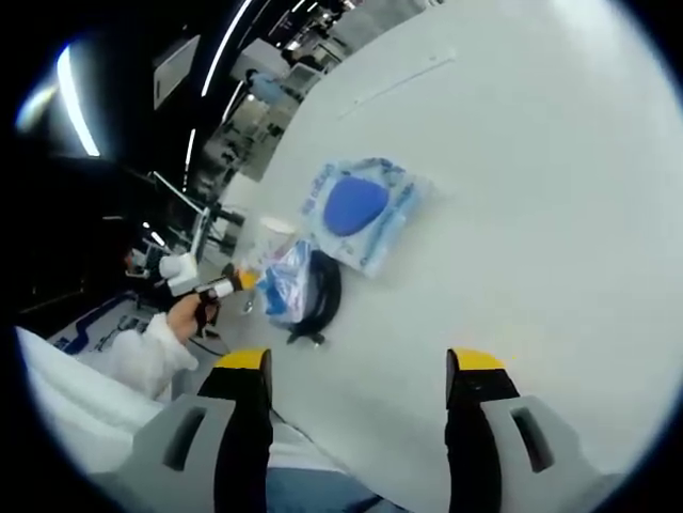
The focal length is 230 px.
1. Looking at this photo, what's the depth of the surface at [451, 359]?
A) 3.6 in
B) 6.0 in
A
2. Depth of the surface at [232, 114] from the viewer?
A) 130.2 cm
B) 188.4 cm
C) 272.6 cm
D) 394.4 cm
D
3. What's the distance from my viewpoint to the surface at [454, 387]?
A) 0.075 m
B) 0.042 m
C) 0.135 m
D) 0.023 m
A
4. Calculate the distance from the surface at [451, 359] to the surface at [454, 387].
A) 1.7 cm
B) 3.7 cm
A
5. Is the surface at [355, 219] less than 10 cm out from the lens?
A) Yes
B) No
B
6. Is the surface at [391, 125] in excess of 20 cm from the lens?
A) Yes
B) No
A
